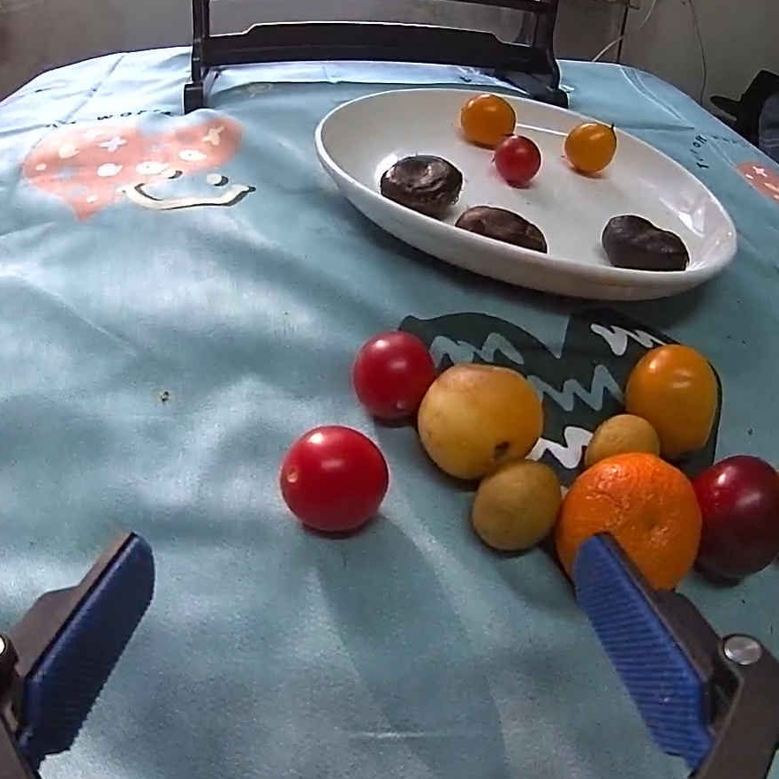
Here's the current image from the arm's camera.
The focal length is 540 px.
Suppose someone mistakenly exchanged the positions of the red cherry tomato seen at (335,470) and the yellow fruit seen at (477,418). Would the yellow fruit seen at (477,418) end up on the left or right of the red cherry tomato seen at (335,470) from this camera's view?

Left.

Which direction, left or right, is a sideways-moving arm going if it passes over the yellow fruit seen at (477,418) before the red cherry tomato seen at (335,470)?

Left.

